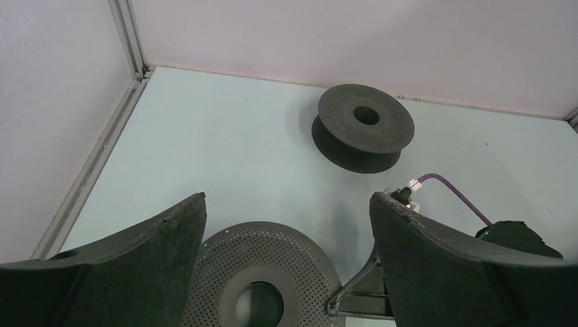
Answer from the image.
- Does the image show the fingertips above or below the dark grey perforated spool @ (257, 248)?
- above
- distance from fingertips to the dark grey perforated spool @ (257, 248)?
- roughly 253 millimeters
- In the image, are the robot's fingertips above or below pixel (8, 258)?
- above
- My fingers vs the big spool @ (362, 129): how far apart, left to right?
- right: 138 millimeters
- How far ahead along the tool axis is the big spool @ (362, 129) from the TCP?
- roughly 329 millimeters
